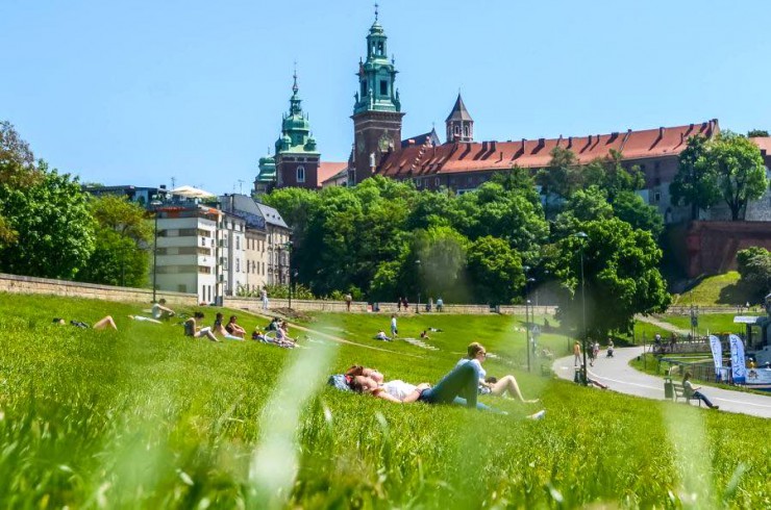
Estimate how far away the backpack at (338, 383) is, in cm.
1711.7
